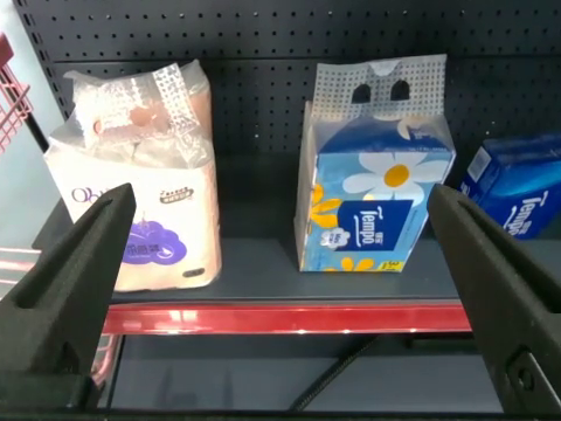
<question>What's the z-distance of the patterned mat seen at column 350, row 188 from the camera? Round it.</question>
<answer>I can't answer that: there isn't a patterned mat in the photo.</answer>
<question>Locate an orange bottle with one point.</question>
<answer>This photo doesn't show any orange bottle.</answer>
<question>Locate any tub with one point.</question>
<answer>I can't tell, because I don't see any tub.</answer>
